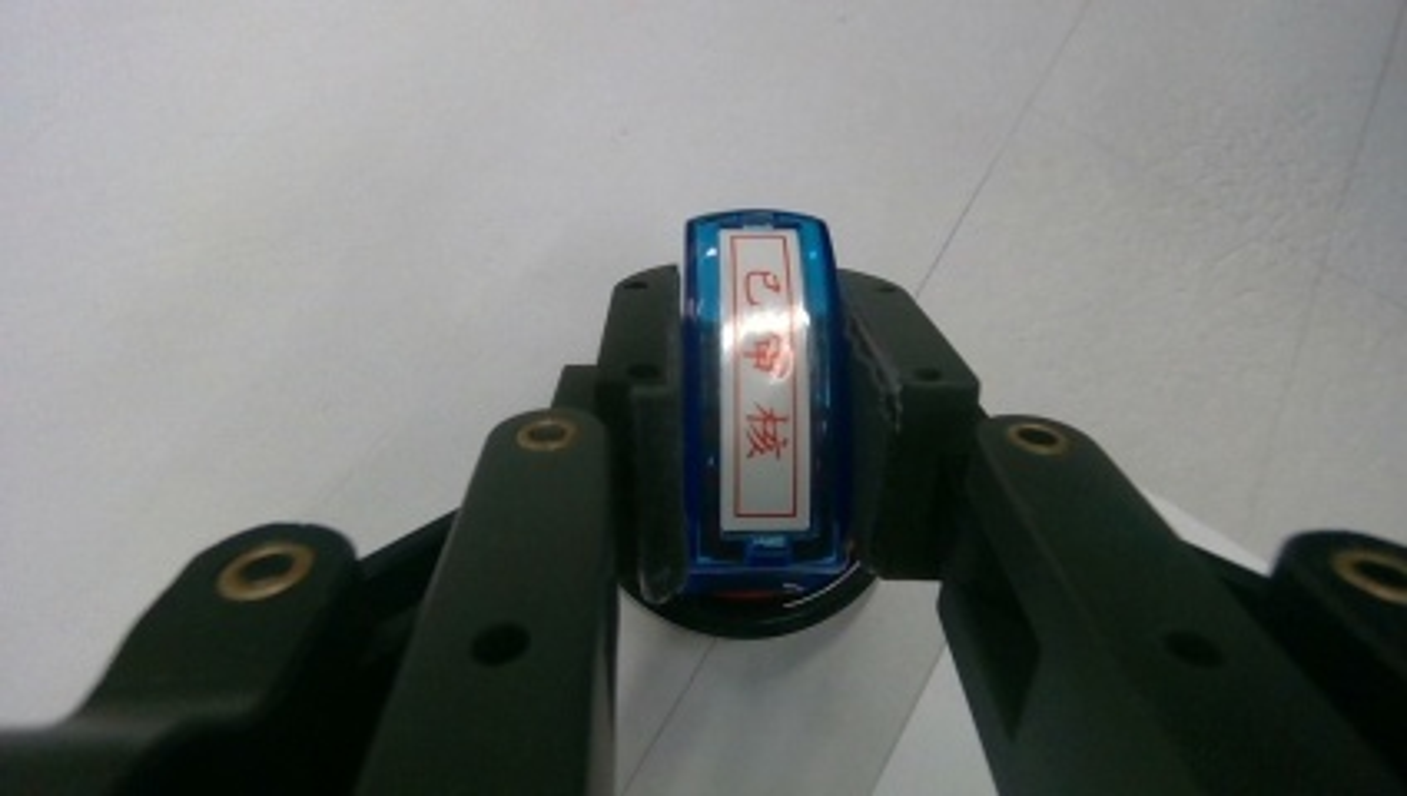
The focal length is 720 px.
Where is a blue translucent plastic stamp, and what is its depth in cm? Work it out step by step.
Position in the image: (764, 323)
Edge pixels: (766, 210), (766, 595)
Apparent size = 595 - 210 = 385 px
Actual size ≈ 5.7 cm
Distance = focal length · actual size / apparent size = 720 · 5.7 / 385 = 10.7 cm
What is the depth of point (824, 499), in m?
0.099
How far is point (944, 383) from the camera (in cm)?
8.3
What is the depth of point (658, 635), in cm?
13.8
